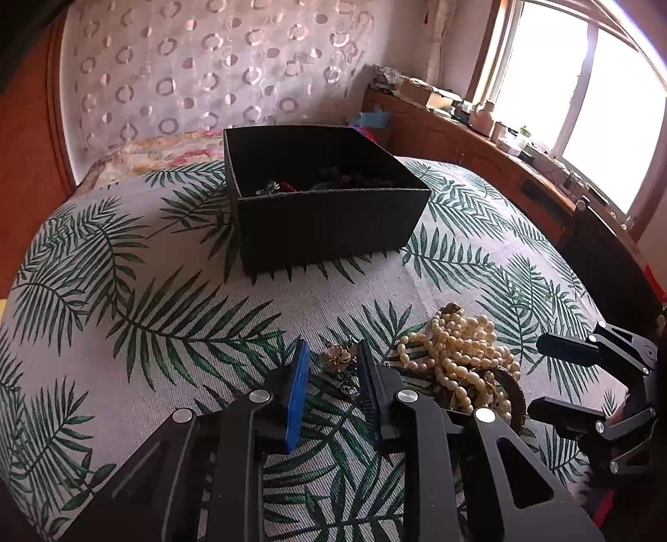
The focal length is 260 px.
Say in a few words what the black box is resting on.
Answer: A leaf-patterned cloth
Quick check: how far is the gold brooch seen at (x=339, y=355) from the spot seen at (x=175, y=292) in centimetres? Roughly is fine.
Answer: 11 centimeters
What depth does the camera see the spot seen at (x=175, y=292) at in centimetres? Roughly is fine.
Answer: 14 centimeters
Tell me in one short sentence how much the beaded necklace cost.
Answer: I can't tell from the photo what the necklace cost.
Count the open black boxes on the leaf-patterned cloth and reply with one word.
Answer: One
